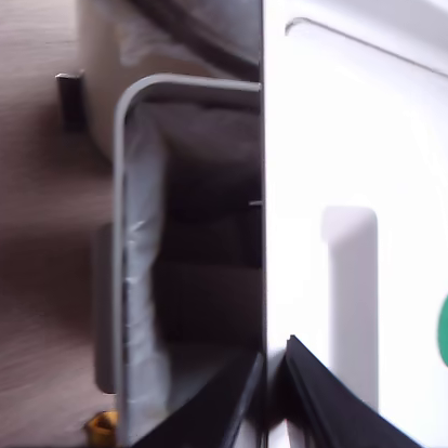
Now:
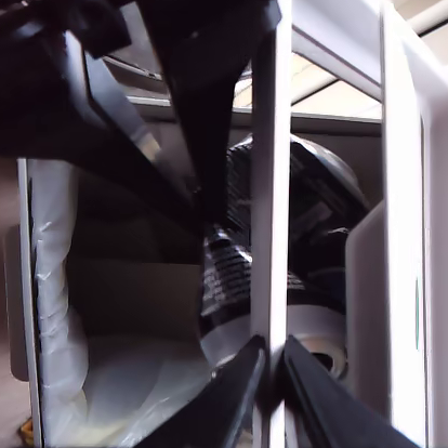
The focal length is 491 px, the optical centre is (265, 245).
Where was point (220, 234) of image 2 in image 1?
moved
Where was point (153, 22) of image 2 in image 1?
moved
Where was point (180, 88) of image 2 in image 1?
moved
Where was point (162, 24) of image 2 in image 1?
moved
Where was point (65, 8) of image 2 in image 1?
moved
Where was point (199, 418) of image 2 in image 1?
on the gripper
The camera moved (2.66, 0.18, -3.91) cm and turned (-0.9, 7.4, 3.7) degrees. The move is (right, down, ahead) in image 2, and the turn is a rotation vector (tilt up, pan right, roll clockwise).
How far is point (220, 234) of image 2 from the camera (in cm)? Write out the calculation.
Same point in image 1: it moved, so can't triangulate
Depth ≈ 16.9 cm
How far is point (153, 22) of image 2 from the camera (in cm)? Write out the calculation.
Same point in image 1: it moved, so can't triangulate
Depth ≈ 11.6 cm
